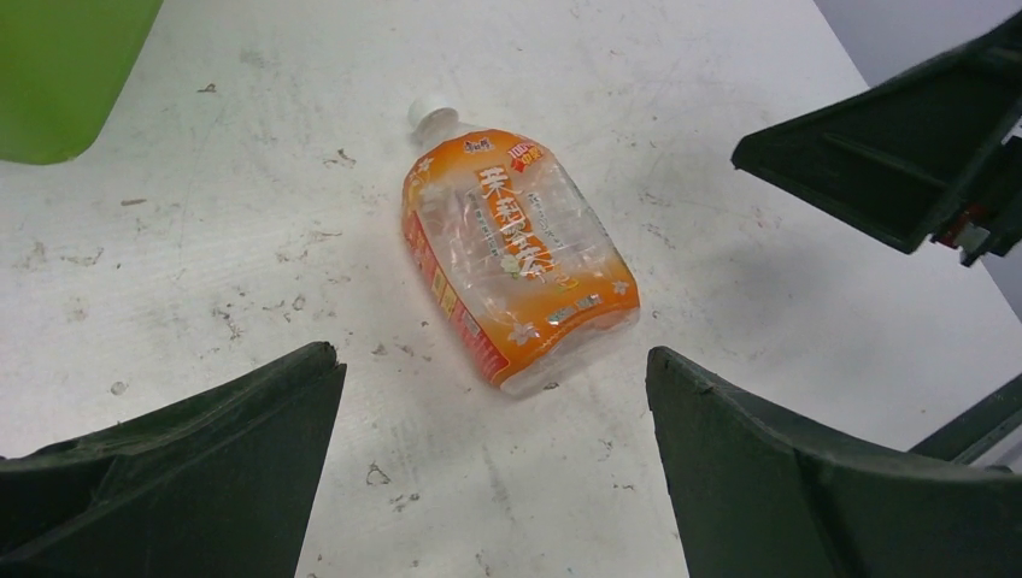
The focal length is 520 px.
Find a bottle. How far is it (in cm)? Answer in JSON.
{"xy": [530, 282], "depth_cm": 28.9}
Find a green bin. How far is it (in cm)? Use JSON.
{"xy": [72, 41], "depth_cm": 26.5}
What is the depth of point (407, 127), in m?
0.377
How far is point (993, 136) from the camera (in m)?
0.160
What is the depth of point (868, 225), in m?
0.185
